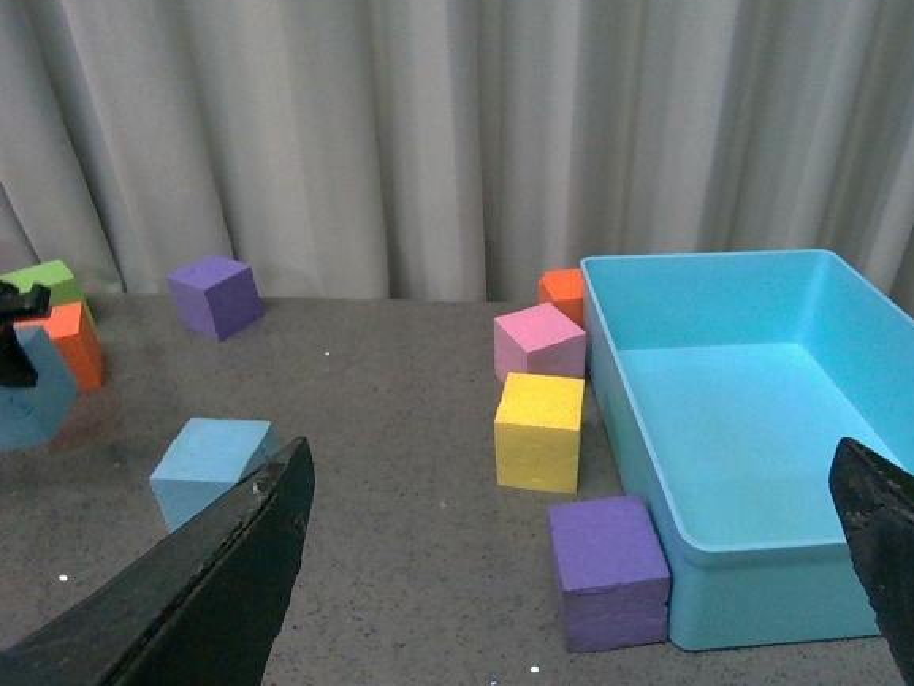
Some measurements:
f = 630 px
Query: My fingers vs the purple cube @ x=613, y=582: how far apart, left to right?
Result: right 0.048 m
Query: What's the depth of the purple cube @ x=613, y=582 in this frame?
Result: 0.334 m
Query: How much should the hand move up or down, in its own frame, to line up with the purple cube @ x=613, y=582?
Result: down 0.221 m
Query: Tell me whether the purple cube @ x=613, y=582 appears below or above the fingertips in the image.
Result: below
